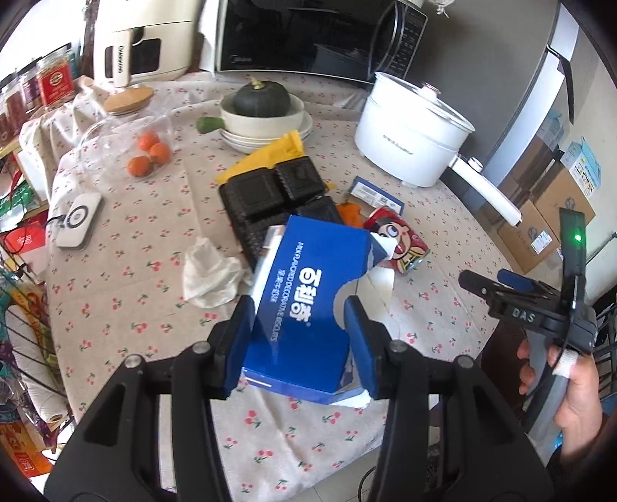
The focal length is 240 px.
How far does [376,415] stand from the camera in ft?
0.613

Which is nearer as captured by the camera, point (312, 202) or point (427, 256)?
point (312, 202)

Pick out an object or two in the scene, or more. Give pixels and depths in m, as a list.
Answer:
- cherry-print tablecloth (115, 301): 0.200 m

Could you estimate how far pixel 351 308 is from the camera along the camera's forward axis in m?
0.098

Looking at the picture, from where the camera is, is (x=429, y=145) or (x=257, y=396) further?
(x=429, y=145)

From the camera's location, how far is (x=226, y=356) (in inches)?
2.83

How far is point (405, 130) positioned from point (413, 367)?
16.06 inches

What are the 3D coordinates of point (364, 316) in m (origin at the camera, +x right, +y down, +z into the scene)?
(0.027, 0.030, 0.092)

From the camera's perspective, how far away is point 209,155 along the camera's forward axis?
1.192 ft

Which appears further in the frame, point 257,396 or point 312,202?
point 312,202

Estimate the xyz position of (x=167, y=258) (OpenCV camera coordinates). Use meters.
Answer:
(-0.153, 0.018, 0.247)

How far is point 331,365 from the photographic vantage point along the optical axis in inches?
3.76

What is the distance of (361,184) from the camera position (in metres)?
0.362

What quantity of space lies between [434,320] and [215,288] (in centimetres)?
27.0

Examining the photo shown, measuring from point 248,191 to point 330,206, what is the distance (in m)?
0.089

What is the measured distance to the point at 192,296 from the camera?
0.203m

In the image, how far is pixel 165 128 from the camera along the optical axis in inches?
13.70

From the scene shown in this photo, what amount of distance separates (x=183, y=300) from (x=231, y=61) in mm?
392
